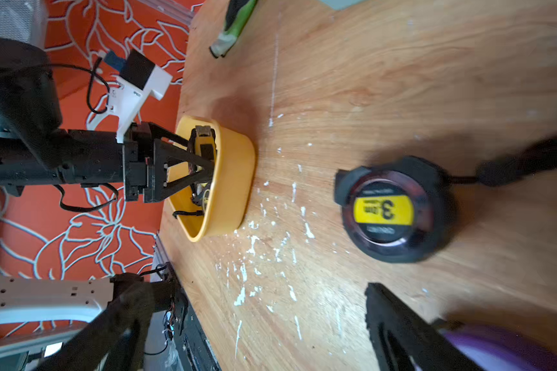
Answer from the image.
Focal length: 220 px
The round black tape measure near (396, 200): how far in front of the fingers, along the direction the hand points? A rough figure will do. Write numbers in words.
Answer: four centimetres
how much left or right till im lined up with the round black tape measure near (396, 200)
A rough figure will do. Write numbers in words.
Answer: eight centimetres to the right
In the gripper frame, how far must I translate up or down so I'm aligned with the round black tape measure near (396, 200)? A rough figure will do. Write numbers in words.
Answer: two centimetres up
